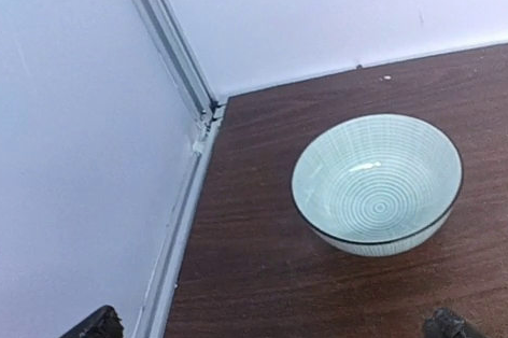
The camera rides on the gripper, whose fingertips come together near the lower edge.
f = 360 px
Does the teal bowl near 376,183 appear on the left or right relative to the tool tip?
I'd say right.

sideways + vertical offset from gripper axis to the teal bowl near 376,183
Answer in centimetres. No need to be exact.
You'd move 8 centimetres to the right and 5 centimetres down.

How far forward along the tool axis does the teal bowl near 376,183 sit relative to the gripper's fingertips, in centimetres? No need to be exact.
Something like 16 centimetres.

